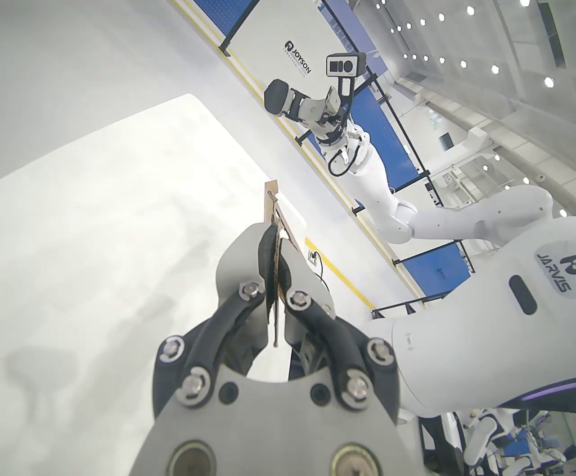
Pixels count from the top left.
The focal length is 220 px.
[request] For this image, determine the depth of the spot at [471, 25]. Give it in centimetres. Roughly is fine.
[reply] Looks like 348 cm.
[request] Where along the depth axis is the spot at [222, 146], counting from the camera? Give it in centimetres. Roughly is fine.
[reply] Depth: 64 cm.
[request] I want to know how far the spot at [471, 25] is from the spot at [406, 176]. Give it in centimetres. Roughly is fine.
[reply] approx 366 cm
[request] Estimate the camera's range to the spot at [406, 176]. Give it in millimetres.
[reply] The depth is 3045 mm.
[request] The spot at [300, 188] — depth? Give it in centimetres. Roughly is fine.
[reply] The spot at [300, 188] sits about 249 cm away.
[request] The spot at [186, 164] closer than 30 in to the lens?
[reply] yes
